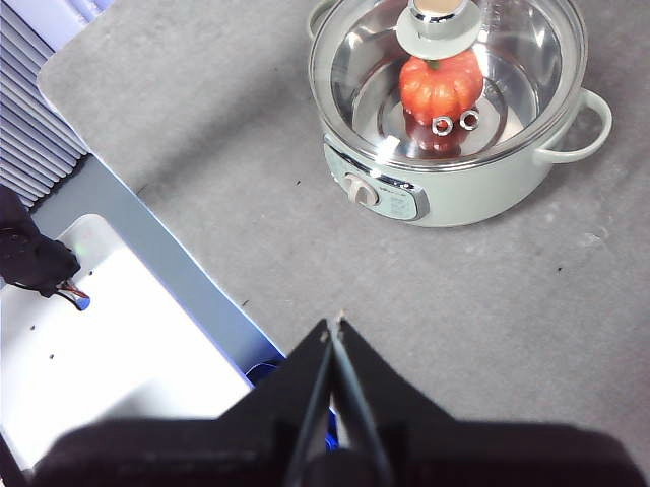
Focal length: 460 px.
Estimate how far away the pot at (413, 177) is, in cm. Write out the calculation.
True span ≈ 24.3 cm
Edges: (319, 113), (610, 113)
Apparent span = 610 − 319 = 291 px
Depth = focal length × true span / apparent span = 460 × 24.3 / 291 = 38.4 cm
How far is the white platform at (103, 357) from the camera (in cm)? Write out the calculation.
True span ≈ 23.8 cm
Edges: (10, 441), (172, 297)
Apparent span = √((172 − 10)² + (441 − 297)²) = 217 px
Depth = focal length × true span / apparent span = 460 × 23.8 / 217 = 50.5 cm
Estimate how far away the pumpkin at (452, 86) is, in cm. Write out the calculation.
True span ≈ 7.9 cm
Edges: (400, 93), (482, 83)
Apparent span = √((482 − 400)² + (93 − 83)²) = 83 px
Depth = focal length × true span / apparent span = 460 × 7.9 / 83 = 43.8 cm
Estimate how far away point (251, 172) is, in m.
0.576
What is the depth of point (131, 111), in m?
0.656
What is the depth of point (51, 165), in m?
1.631
